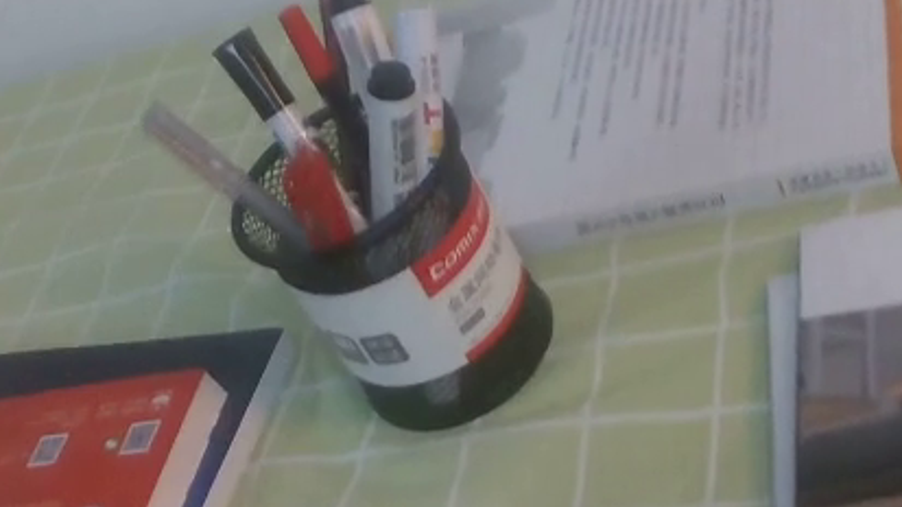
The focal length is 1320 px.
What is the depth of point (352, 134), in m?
0.48
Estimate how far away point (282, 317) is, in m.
0.60
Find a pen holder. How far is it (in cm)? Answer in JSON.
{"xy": [429, 307], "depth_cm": 46.8}
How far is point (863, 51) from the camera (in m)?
0.54
